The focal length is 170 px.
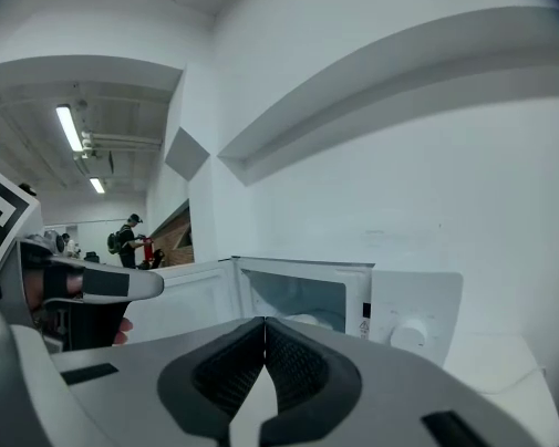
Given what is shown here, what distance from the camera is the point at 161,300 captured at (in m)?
0.284

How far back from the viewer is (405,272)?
5.65 inches

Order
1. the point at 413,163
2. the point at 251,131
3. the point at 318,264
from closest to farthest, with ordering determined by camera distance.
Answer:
the point at 318,264 → the point at 413,163 → the point at 251,131

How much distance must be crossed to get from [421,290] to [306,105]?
0.598m

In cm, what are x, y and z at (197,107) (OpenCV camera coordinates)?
(-41.5, -60.9, 72.1)

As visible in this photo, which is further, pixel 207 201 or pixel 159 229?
pixel 159 229

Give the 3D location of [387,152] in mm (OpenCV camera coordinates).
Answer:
(305, -203, 413)

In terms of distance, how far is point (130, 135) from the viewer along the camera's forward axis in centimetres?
221.6

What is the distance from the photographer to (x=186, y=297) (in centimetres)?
32.1

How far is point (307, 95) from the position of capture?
0.456 m

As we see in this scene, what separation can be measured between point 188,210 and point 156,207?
1538 millimetres

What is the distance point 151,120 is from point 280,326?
3.422 meters

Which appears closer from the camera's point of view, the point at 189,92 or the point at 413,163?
the point at 413,163

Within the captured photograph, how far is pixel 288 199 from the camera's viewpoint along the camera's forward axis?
67.1 centimetres

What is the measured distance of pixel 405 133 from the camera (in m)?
0.372

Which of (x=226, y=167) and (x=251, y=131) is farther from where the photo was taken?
(x=226, y=167)

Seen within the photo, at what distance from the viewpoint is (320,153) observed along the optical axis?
56.0 centimetres

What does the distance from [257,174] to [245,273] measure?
1.751 feet

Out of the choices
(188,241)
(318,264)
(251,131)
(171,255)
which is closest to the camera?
(318,264)

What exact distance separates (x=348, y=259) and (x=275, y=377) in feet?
0.607

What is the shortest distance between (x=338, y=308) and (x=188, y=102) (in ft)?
3.655

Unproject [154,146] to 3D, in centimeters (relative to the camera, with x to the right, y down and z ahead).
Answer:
(-217.4, -139.6, 237.8)

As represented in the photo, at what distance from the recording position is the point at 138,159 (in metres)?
2.890
